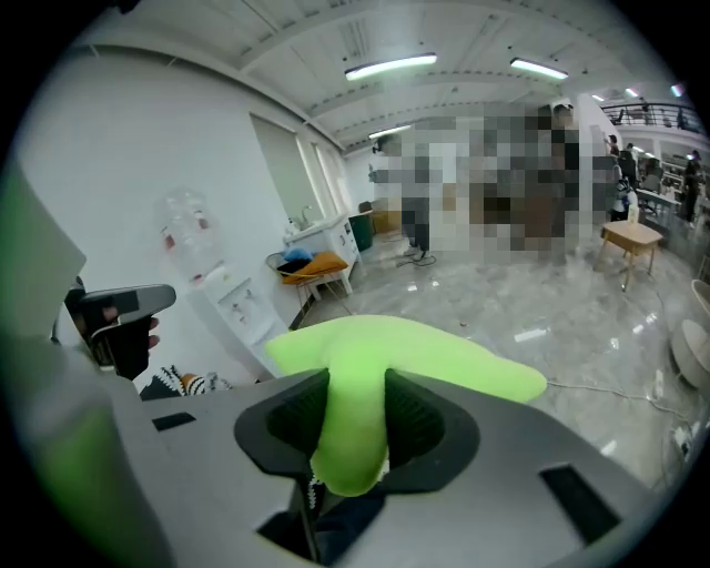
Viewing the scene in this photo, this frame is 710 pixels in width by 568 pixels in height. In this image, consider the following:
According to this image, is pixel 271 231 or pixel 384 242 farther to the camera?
pixel 384 242

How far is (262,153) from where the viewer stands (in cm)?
147.7

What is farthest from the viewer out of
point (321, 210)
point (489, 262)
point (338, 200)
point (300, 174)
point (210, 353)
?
point (338, 200)

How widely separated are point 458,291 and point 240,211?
2.08 meters

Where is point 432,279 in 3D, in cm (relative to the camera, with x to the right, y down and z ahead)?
(78.6, -9.1, 176.4)

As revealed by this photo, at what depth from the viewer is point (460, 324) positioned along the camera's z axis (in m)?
1.12

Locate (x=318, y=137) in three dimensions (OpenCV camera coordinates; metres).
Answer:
(-1.073, -3.900, 3.444)

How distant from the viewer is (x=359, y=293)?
1.96m

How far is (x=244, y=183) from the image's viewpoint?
123.6 centimetres

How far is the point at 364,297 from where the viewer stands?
1.85 meters

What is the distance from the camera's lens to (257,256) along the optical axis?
4.408 ft

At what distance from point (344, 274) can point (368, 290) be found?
0.34 metres

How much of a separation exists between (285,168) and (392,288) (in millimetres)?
2425

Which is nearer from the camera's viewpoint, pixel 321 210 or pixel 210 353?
pixel 210 353

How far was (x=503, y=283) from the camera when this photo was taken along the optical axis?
1306 millimetres

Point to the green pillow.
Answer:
[412,356]

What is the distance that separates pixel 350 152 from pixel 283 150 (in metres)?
3.48

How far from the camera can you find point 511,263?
1.50m
